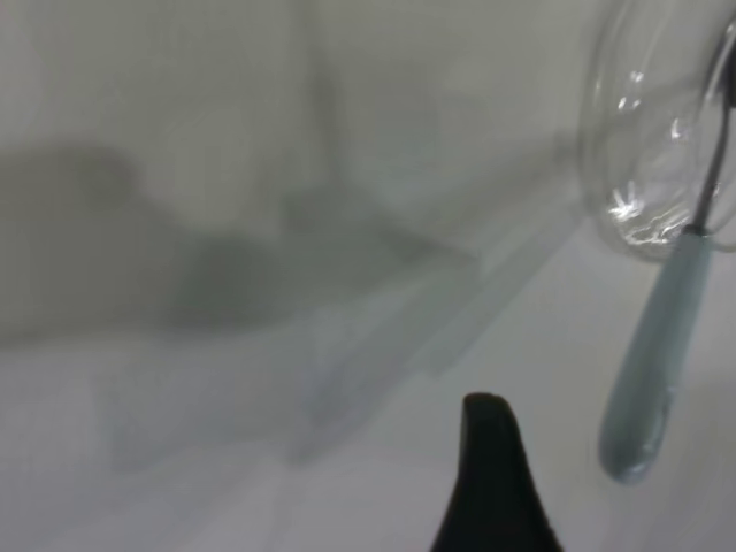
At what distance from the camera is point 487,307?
0.177 m

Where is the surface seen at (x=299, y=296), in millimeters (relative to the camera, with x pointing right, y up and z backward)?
(-15, -2, -140)

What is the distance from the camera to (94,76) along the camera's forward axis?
0.342 ft

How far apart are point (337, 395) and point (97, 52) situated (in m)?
0.085

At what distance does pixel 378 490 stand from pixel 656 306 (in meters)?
0.079

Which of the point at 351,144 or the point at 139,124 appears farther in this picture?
the point at 351,144

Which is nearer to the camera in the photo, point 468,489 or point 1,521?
point 468,489

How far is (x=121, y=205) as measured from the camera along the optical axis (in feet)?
0.370

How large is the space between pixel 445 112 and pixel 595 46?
4.7 cm

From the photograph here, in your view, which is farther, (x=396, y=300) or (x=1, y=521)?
(x=396, y=300)

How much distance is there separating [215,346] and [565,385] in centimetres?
11.9

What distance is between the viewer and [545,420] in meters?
0.212

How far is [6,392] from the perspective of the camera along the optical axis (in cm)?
11.1

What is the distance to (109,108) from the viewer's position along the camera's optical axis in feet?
0.351

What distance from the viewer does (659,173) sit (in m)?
0.201

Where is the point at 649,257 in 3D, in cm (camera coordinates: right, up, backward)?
(8.3, 0.8, -21.5)

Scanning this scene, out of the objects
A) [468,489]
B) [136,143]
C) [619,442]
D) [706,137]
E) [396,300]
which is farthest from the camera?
[706,137]

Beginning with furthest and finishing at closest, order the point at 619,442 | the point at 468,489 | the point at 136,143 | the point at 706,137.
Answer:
the point at 706,137, the point at 619,442, the point at 136,143, the point at 468,489

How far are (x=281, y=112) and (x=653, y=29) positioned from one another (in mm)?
108

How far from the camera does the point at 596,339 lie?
0.213m

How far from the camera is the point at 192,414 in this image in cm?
13.4

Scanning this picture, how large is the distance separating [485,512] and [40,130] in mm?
81

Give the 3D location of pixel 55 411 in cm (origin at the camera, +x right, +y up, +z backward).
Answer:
(-5.3, -2.1, -11.7)
